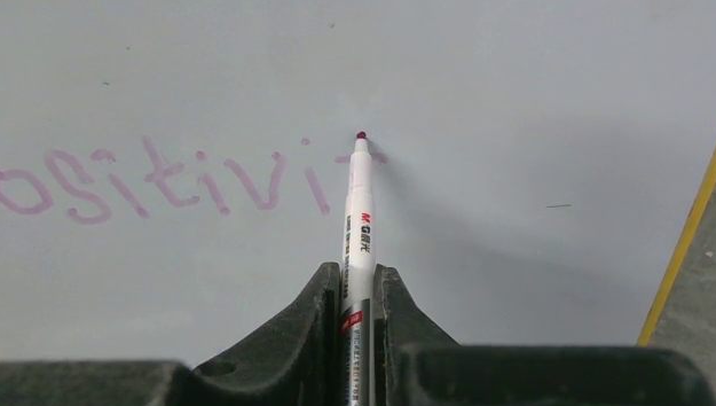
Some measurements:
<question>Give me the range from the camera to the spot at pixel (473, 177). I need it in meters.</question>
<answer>0.199 m.</answer>
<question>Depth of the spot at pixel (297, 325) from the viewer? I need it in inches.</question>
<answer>3.9 in.</answer>
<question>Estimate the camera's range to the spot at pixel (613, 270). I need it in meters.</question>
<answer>0.232 m.</answer>
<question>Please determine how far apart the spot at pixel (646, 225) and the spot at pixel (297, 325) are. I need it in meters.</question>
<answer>0.183 m.</answer>
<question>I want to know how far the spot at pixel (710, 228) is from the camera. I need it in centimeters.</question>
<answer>37.8 cm.</answer>
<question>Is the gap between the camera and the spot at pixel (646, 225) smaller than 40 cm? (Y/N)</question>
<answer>Y.</answer>
